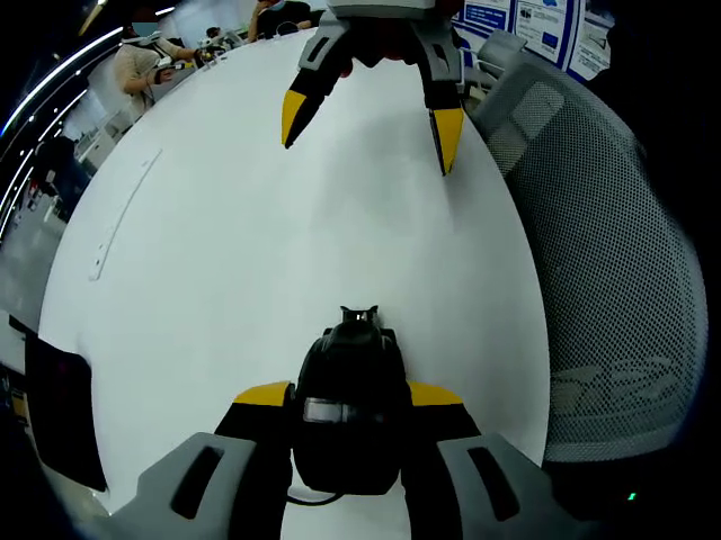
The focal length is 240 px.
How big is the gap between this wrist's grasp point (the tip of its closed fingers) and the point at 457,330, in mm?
88

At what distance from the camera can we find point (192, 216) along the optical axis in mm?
229

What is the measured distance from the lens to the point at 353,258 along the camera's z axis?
19.1 cm

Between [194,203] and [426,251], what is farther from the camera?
[194,203]

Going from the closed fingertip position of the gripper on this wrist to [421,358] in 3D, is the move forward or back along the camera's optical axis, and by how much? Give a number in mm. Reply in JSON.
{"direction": "forward", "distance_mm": 40}

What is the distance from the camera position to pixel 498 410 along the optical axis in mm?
136

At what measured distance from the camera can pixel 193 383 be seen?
0.154 m

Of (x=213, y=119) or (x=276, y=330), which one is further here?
(x=213, y=119)

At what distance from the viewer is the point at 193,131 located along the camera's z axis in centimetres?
33.6

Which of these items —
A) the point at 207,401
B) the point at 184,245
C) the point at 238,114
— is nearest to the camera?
the point at 207,401

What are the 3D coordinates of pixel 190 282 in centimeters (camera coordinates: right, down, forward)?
(-16.1, 0.8, 19.3)

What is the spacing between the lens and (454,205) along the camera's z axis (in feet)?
0.677

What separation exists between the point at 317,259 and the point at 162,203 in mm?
272

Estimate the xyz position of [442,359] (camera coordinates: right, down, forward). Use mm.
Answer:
(62, 60, 155)

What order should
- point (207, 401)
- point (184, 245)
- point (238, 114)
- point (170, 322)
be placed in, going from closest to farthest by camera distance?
point (207, 401) < point (170, 322) < point (184, 245) < point (238, 114)

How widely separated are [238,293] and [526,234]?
0.958ft

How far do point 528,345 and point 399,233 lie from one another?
0.149 meters

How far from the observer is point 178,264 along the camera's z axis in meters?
0.203

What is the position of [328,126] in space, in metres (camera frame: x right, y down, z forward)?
(-0.036, -0.197, 0.271)

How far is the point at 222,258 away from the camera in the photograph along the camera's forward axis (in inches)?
7.90

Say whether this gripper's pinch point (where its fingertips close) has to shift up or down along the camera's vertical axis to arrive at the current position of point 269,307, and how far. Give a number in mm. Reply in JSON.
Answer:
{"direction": "up", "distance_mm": 33}

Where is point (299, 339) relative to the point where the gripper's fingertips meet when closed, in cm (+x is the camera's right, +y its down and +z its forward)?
(-4.5, -1.1, 5.3)

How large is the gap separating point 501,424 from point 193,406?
0.827 feet

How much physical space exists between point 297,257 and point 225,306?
0.077 meters

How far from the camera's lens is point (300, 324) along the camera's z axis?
0.173 metres

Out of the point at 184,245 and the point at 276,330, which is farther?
the point at 184,245

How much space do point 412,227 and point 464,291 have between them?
2.75 inches
